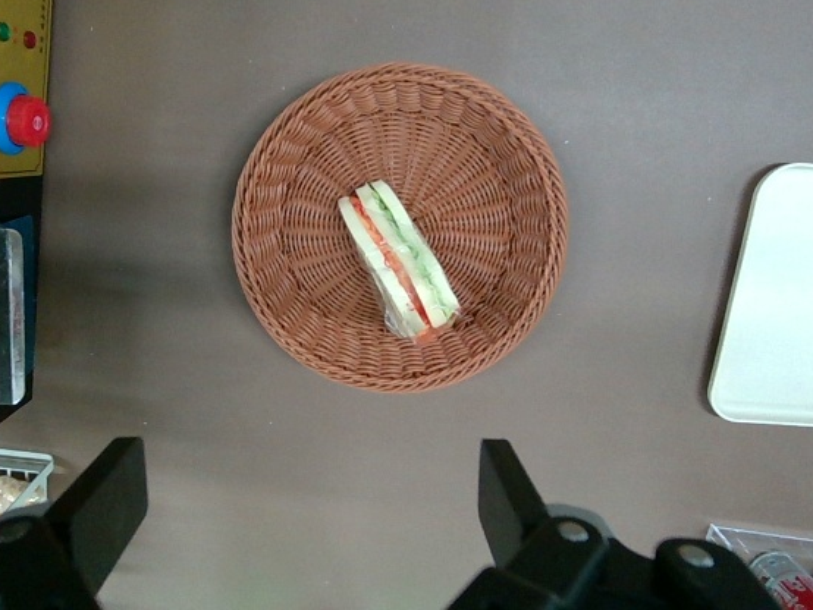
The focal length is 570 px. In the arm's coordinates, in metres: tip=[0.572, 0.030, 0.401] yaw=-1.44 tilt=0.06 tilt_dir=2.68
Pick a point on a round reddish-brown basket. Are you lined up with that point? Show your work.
Round reddish-brown basket: pixel (272, 198)
Going straight down, the gripper lands at: (354, 244)
Error right in the picture ≈ -0.077 m
Error up in the picture ≈ 0.035 m
Picture right, in the arm's axes = (cos(yaw), sin(yaw)) = (cos(-1.44), sin(-1.44)) = (0.130, -0.991)
Picture up, in the arm's axes = (-sin(yaw), cos(yaw)) = (0.991, 0.130)
Move = error right * picture right + error up * picture up = -0.077 * (0.130, -0.991) + 0.035 * (0.991, 0.130) = (0.025, 0.081) m
Goal = tip + move = (0.572, 0.030) + (0.025, 0.081) = (0.597, 0.111) m
Length of the move = sqrt(0.025^2 + 0.081^2) = 0.085 m
Lined up (within 0.02 m)? 0.085 >= 0.02, so no
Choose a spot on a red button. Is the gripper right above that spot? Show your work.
Red button: pixel (12, 120)
Going straight down, the gripper lands at: (354, 244)
Error right in the picture ≈ -0.271 m
Error up in the picture ≈ 0.105 m
Picture right, in the arm's axes = (cos(yaw), sin(yaw)) = (cos(-1.44), sin(-1.44)) = (0.130, -0.991)
Picture up, in the arm's axes = (-sin(yaw), cos(yaw)) = (0.991, 0.130)
Move = error right * picture right + error up * picture up = -0.271 * (0.130, -0.991) + 0.105 * (0.991, 0.130) = (0.069, 0.282) m
Goal = tip + move = (0.572, 0.030) + (0.069, 0.282) = (0.641, 0.312) m
Length of the move = sqrt(0.069^2 + 0.282^2) = 0.290 m
Lined up (within 0.02 m)? 0.290 >= 0.02, so no
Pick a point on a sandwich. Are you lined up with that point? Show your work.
Sandwich: pixel (399, 258)
Going straight down, the gripper lands at: (354, 244)
Error right in the picture ≈ 0.038 m
Error up in the picture ≈ -0.009 m
Picture right, in the arm's axes = (cos(yaw), sin(yaw)) = (cos(-1.44), sin(-1.44)) = (0.130, -0.991)
Picture up, in the arm's axes = (-sin(yaw), cos(yaw)) = (0.991, 0.130)
Move = error right * picture right + error up * picture up = 0.038 * (0.130, -0.991) + (-0.009) * (0.991, 0.130) = (-0.004, -0.039) m
Goal = tip + move = (0.572, 0.030) + (-0.004, -0.039) = (0.568, -0.009) m
Length of the move = sqrt((-0.004)^2 + (-0.039)^2) = 0.039 m
Lined up (within 0.02 m)? 0.039 >= 0.02, so no
